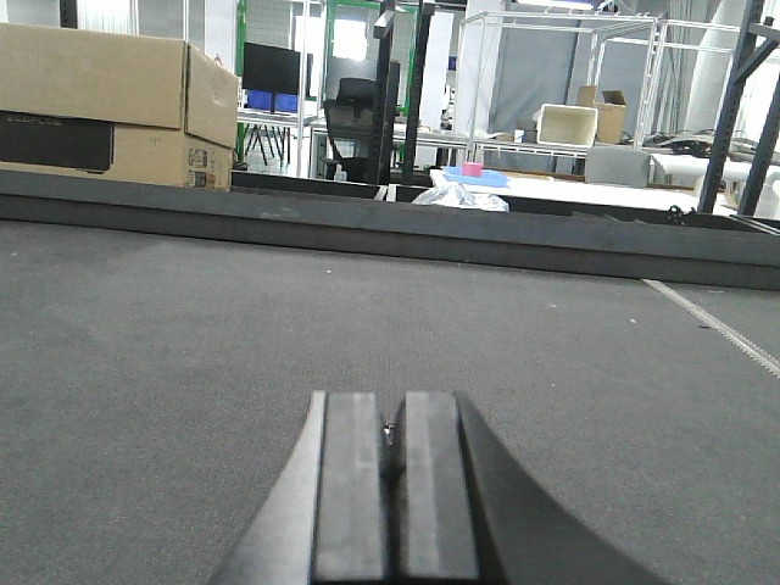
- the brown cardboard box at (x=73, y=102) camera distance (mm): 895
